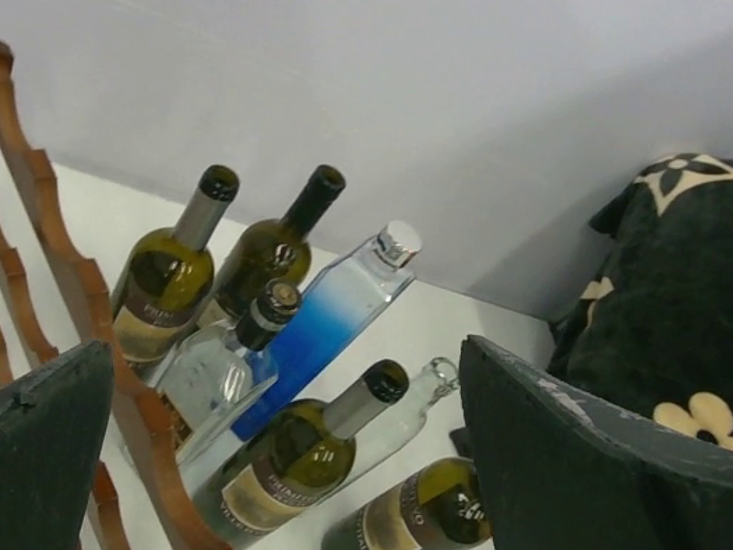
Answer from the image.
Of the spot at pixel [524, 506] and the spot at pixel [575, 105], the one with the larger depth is the spot at pixel [575, 105].
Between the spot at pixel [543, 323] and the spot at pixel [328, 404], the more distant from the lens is the spot at pixel [543, 323].
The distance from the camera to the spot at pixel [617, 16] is 729 mm.
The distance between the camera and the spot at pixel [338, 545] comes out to 596 mm.
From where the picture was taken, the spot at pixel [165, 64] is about 669 mm away.
